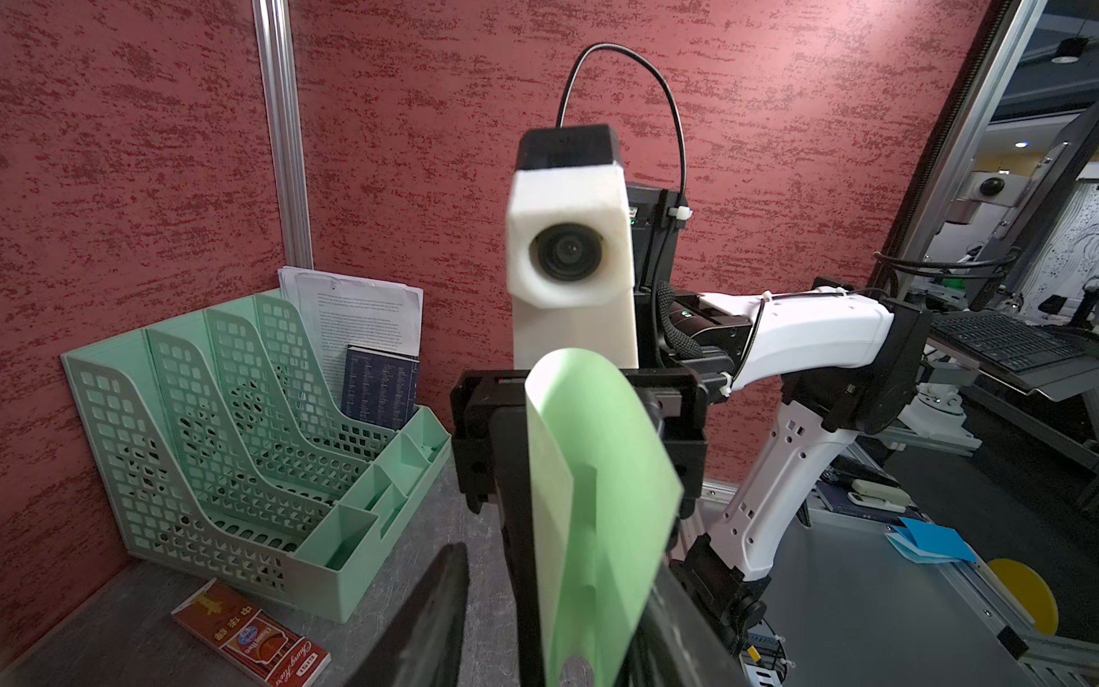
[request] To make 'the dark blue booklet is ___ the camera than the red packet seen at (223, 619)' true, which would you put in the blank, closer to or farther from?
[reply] farther from
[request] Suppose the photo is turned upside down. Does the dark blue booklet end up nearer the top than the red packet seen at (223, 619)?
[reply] no
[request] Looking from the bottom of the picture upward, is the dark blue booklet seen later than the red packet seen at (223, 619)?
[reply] yes
